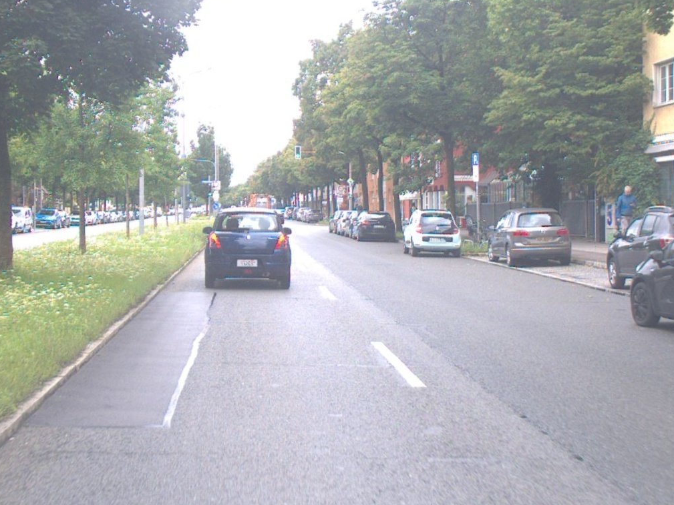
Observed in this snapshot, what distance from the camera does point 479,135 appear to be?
47.7m

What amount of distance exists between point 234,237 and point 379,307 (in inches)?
162

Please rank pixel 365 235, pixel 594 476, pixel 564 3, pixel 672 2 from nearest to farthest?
pixel 594 476 < pixel 672 2 < pixel 564 3 < pixel 365 235

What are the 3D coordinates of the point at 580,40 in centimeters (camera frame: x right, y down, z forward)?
(862, -720, 3865)

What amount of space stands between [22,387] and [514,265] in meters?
24.1

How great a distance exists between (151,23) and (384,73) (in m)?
25.7

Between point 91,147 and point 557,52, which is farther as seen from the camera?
point 557,52

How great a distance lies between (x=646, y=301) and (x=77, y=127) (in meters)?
15.2

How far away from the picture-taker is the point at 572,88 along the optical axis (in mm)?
37691

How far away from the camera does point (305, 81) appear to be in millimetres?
71550

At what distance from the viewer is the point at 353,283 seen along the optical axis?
22196 mm

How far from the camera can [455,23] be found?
44070mm

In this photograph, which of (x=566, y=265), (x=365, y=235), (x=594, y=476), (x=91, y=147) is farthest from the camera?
(x=365, y=235)

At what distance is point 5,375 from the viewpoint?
785cm

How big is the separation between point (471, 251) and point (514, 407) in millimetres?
29573

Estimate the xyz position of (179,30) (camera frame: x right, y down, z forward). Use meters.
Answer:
(-2.72, -3.66, 18.38)

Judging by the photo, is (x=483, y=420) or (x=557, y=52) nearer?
(x=483, y=420)

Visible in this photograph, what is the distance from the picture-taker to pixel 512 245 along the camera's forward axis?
3090 centimetres

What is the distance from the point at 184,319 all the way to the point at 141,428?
742 cm

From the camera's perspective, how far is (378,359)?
11.0 metres

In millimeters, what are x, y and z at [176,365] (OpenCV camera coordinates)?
(-1550, 1036, 10351)

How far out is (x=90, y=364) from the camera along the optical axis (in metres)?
10.2
